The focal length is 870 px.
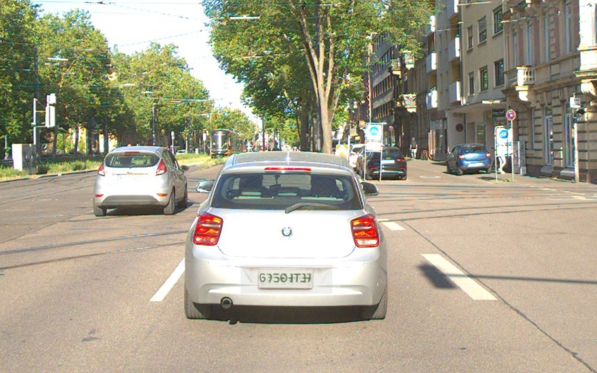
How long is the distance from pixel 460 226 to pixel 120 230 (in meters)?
6.01

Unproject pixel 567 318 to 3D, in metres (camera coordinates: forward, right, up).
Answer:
(7.69, 2.39, -1.11)

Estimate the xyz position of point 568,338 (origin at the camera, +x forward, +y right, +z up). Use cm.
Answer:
(693, 216, -115)

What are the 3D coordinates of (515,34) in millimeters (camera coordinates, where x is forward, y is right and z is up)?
(43062, 10972, 7295)

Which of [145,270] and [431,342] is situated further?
[145,270]

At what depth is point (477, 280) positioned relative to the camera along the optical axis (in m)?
9.76

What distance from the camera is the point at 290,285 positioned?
6.62 meters

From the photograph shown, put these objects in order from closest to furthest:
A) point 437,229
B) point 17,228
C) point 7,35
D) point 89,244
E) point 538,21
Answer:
point 89,244
point 437,229
point 17,228
point 538,21
point 7,35

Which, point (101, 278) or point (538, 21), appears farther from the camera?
point (538, 21)

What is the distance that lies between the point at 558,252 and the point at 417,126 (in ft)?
220

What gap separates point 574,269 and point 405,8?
42123 mm

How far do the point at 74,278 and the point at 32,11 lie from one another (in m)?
72.4

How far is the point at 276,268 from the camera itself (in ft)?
23.1

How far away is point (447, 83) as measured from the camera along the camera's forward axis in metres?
62.2

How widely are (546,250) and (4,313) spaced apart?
7735 mm

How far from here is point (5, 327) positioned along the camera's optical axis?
24.2ft

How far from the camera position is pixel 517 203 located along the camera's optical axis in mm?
20867

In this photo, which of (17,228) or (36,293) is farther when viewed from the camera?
(17,228)

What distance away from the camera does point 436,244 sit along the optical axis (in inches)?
512

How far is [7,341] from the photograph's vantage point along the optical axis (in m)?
6.89

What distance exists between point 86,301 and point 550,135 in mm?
32948

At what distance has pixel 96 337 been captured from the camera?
273 inches

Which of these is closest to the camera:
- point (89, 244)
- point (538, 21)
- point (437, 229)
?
point (89, 244)
